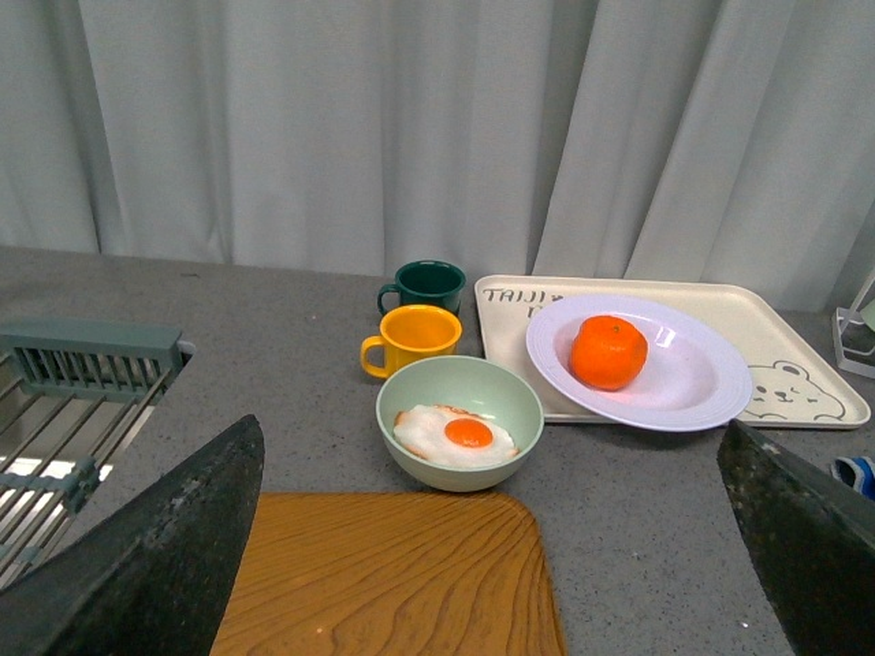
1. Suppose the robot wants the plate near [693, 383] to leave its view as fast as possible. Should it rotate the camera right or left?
left
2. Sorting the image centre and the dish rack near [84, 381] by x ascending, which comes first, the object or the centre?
the object
